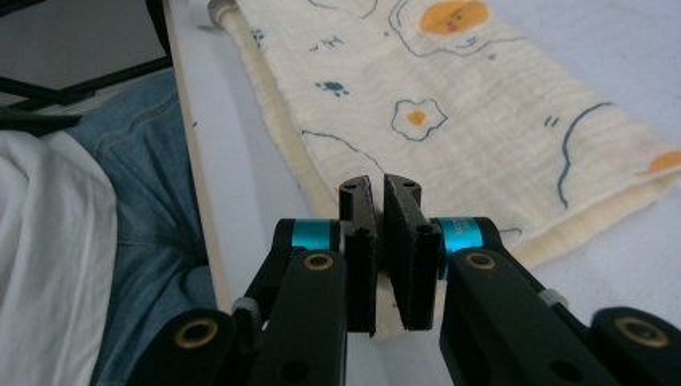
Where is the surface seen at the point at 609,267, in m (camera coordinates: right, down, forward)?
(0.098, 0.027, 0.125)

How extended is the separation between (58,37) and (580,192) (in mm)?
2084

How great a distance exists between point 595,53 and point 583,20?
31 millimetres

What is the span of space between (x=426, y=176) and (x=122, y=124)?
11.88 inches

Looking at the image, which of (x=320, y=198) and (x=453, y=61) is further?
(x=453, y=61)

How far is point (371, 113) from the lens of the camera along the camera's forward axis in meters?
0.181

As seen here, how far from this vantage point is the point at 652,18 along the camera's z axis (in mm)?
192

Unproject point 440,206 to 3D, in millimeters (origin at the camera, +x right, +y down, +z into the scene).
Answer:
(42, 6, 147)

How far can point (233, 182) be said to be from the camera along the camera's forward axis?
0.177 meters

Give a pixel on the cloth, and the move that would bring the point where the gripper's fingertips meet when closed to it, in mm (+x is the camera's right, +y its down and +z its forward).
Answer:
[448,103], offset (45, -51, 62)

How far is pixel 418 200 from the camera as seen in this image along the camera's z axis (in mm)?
100

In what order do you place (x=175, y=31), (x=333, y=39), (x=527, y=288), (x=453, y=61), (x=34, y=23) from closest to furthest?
1. (x=527, y=288)
2. (x=453, y=61)
3. (x=333, y=39)
4. (x=175, y=31)
5. (x=34, y=23)

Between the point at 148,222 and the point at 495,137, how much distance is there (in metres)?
0.266

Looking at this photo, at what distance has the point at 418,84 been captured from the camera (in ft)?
0.604

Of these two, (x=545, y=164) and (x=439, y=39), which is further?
(x=439, y=39)

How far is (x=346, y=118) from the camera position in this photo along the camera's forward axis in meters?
0.180

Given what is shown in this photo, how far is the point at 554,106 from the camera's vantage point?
0.518 ft

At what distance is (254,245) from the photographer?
0.155 metres
